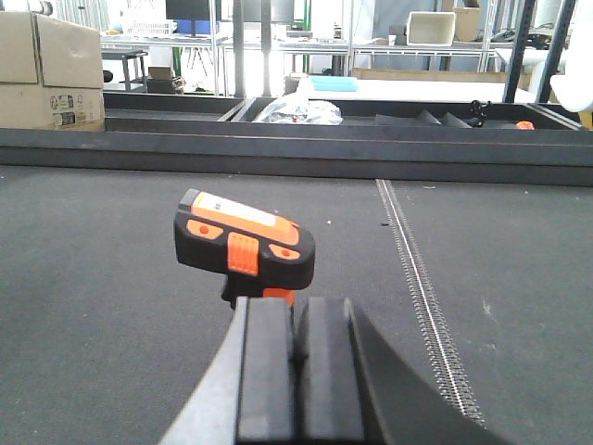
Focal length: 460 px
Prompt: Need to know the nearer one: the point at column 548, row 183 or the point at column 208, row 197.
A. the point at column 208, row 197 B. the point at column 548, row 183
Response: A.

Prompt: how far away is the point at column 500, row 308 from the camera in this shot
A. 20.7 inches B. 6.0 inches C. 11.2 inches D. 3.2 inches
Response: A.

Prompt: For this photo, is the point at column 305, row 97 or the point at column 87, row 339 closer to the camera?
A. the point at column 305, row 97 B. the point at column 87, row 339
Response: B.

Prompt: i need the depth for the point at column 365, row 143
A. 35.3 inches B. 16.6 inches
Response: A.

